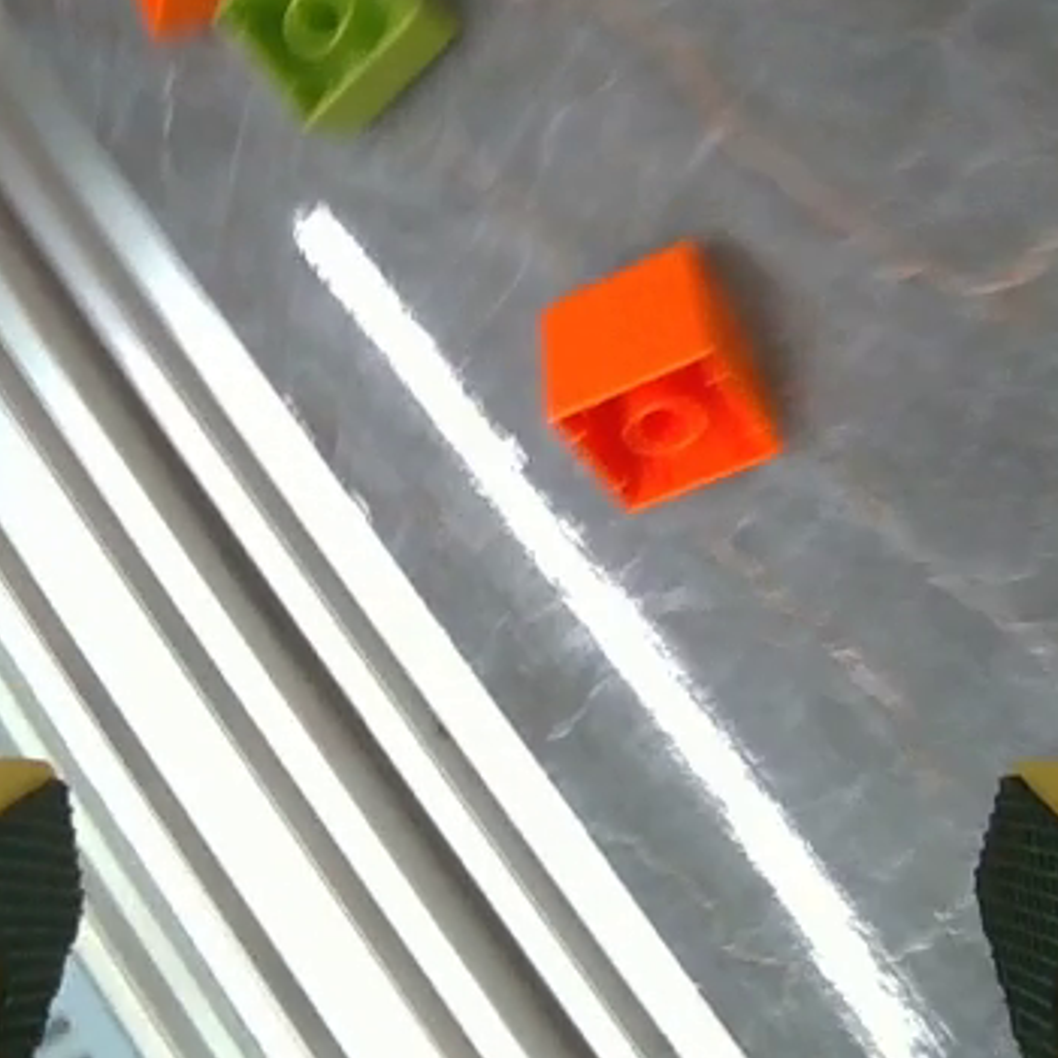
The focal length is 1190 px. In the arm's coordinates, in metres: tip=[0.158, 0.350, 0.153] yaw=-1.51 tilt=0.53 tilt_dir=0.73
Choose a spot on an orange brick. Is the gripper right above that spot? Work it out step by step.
Orange brick: at (657, 373)
Where the gripper would land: (779, 526)
Gap right in the picture ≈ -0.015 m
Gap up in the picture ≈ 0.031 m
Picture right, in the arm's axes = (cos(yaw), sin(yaw)) = (cos(-1.51), sin(-1.51)) = (0.061, -0.998)
Picture up, in the arm's axes = (-sin(yaw), cos(yaw)) = (0.998, 0.061)
Move = gap right × picture right + gap up × picture up = -0.015 × (0.061, -0.998) + 0.031 × (0.998, 0.061) = (0.030, 0.017) m
New position = tip + move = (0.158, 0.350) + (0.030, 0.017) = (0.188, 0.367) m
Length of the move = √(0.030² + 0.017²) = 0.034 m
Lined up (within 0.02 m)? 0.034 ≥ 0.02, so no
